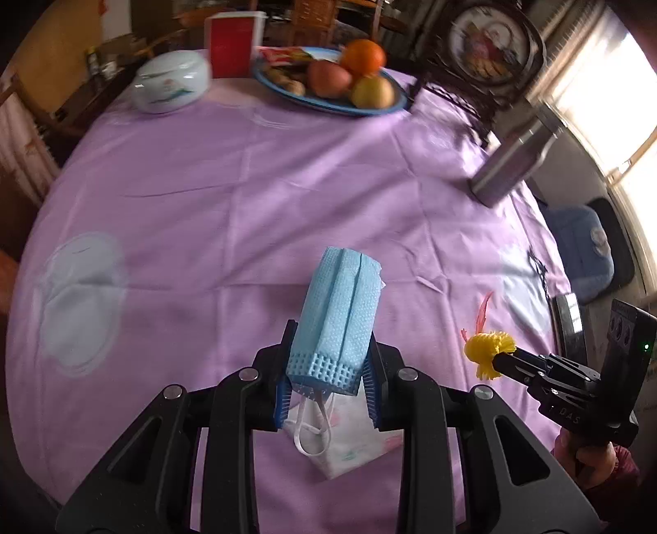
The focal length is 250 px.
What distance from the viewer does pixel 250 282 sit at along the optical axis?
0.714ft

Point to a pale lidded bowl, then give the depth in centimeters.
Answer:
[170, 86], 25.0 centimeters

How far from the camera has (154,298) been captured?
7.42 inches

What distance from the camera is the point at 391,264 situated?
0.263 m

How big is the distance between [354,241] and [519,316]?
261 mm

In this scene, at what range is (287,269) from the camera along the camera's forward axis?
0.232 meters

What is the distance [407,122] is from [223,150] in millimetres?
341

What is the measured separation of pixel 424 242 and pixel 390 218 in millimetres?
51

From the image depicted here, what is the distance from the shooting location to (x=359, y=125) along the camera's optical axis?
348mm

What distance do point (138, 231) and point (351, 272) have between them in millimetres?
231

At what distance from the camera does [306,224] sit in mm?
259

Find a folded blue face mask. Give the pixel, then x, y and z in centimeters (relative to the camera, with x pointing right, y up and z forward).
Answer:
(339,314), at (0.4, -2.1, 10.3)

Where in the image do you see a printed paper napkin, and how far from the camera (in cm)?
[353, 444], 17.3 cm

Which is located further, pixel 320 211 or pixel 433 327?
pixel 320 211

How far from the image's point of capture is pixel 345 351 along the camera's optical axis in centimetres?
9.3

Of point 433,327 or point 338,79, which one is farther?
point 338,79

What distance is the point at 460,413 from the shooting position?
0.207ft

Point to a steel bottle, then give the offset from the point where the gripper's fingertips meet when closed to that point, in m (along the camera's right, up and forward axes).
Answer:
(515,162), offset (0.282, 0.186, 0.153)

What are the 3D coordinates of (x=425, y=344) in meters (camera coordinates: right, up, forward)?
(0.096, -0.082, 0.232)

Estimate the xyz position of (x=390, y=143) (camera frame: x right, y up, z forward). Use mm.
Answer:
(98, 192, 365)

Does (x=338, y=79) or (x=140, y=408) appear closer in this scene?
(x=140, y=408)

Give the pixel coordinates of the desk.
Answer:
[229, 197]

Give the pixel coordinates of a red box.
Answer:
(231, 49)
